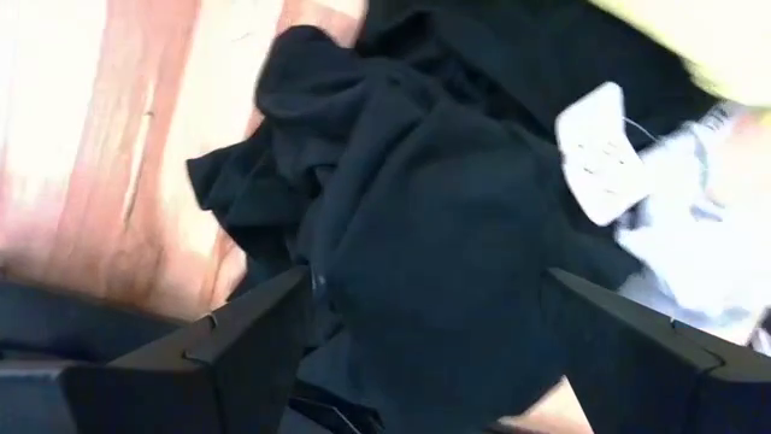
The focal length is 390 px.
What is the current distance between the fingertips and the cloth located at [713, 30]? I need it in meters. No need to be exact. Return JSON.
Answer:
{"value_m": 0.18}
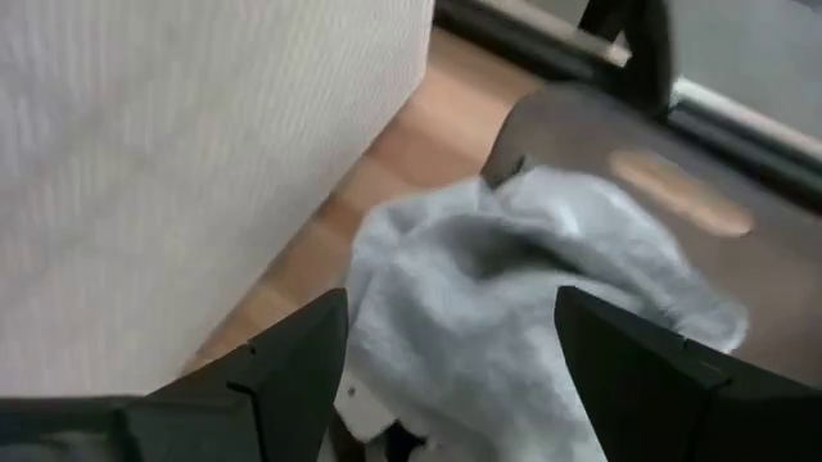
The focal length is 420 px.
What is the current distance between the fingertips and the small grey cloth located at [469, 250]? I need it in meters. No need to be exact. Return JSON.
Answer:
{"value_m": 0.06}
